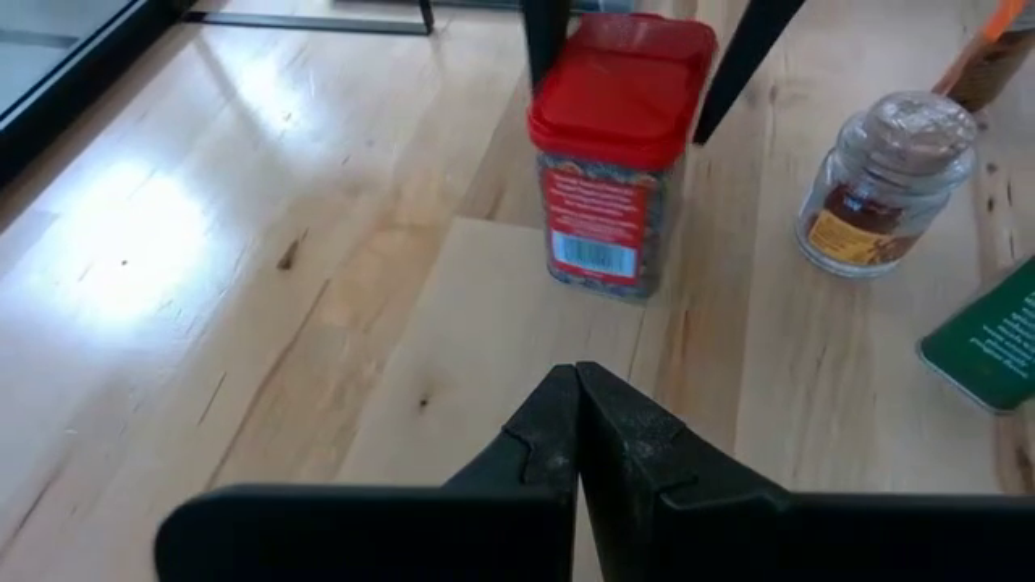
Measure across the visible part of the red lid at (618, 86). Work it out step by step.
Real span ≈ 4.4 cm
Edge pixels: (551, 74), (695, 100)
Span in pixels = sqrt((695 - 551)^2 + (100 - 74)^2) = 146 px
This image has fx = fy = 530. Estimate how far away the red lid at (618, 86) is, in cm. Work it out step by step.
Depth = focal length * real span / span in pixels = 530 * 4.4 / 146 = 16.0 cm
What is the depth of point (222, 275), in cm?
24.5
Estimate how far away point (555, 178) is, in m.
0.163
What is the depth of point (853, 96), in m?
0.256
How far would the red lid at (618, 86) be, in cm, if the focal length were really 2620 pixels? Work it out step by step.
Depth = focal length * real span / span in pixels = 2620 * 4.4 / 146 = 79.0 cm
